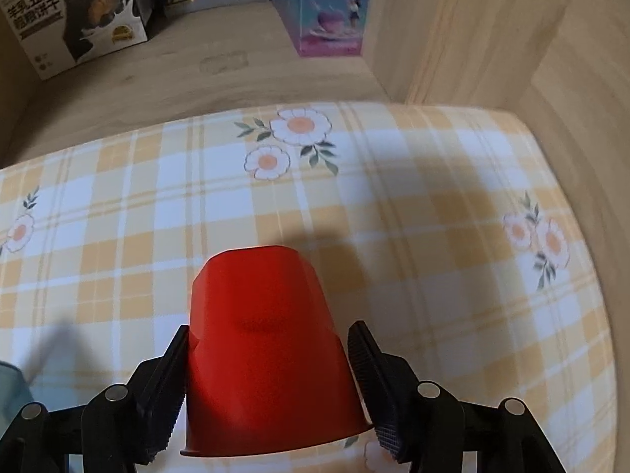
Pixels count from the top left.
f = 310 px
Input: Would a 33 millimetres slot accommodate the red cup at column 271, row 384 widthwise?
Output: no
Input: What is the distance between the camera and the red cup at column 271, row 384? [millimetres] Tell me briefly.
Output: The distance between the lens and the red cup at column 271, row 384 is 79 millimetres.
